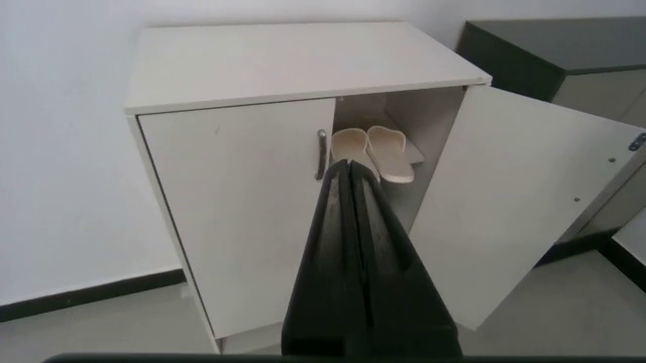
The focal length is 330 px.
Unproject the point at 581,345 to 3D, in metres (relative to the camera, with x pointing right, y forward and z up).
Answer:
(0.778, 0.982, -0.481)

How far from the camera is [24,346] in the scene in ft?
2.739

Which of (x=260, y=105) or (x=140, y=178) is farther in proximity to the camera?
(x=140, y=178)

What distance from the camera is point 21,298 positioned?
84.4 cm

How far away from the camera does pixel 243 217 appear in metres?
0.506

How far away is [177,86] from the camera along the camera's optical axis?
38.8 centimetres

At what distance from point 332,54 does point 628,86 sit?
0.562 metres

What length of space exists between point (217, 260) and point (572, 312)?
1.125 m

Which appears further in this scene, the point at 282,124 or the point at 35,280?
the point at 35,280

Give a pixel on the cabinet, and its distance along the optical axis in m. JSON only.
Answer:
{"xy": [302, 61], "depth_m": 0.474}

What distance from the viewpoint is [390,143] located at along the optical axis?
65.0 cm

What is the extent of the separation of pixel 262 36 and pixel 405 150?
0.347m

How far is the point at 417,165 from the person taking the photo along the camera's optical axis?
2.272 ft

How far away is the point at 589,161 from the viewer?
48.8 cm

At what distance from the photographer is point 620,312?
3.495ft

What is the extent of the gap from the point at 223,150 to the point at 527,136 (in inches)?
17.68

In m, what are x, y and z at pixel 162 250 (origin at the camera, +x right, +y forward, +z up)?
(-0.427, 0.883, -0.176)
